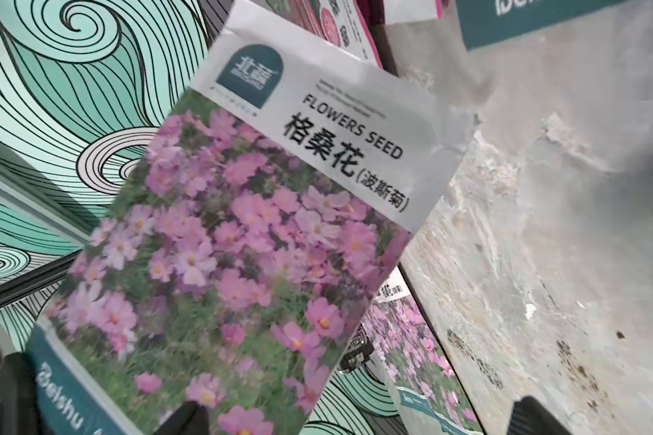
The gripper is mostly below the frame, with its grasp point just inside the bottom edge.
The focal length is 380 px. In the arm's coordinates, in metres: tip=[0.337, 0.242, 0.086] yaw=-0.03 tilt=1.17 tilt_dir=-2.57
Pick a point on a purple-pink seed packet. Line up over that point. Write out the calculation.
Purple-pink seed packet: pixel (244, 228)
Where the gripper would land: (599, 269)
Offset right in the image: about -0.069 m
Offset up in the image: about -0.015 m, after correcting for the viewing angle (in raw pixels, the point is above the landing spot)
Image right, in the arm's axes = (cos(yaw), sin(yaw)) = (cos(-0.03), sin(-0.03)) = (1.000, -0.030)
Image up, in the arm's axes = (-sin(yaw), cos(yaw)) = (0.030, 1.000)
Move = offset right * image right + offset up * image up = -0.069 * (1.000, -0.030) + (-0.015) * (0.030, 1.000) = (-0.069, -0.013) m
New position = tip + move = (0.337, 0.242) + (-0.069, -0.013) = (0.268, 0.229) m
Length of the move = sqrt((-0.069)^2 + (-0.013)^2) = 0.070 m
Lined up before moving (within 0.02 m)? 0.070 >= 0.02, so no
